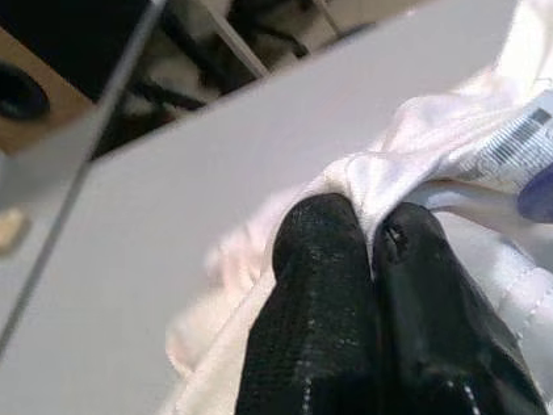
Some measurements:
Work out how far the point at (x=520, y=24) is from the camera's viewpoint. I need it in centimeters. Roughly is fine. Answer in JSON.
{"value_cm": 21}
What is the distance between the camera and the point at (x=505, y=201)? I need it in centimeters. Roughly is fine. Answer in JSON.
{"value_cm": 10}
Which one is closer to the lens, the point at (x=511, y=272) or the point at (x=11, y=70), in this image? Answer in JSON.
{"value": "point at (x=511, y=272)"}
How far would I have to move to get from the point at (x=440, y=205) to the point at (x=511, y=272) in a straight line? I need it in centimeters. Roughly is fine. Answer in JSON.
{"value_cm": 2}
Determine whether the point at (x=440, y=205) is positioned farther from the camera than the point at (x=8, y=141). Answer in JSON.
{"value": false}
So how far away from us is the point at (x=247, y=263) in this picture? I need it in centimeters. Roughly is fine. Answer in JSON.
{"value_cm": 25}
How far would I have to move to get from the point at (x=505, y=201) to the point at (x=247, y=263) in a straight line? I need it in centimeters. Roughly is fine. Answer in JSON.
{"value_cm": 16}
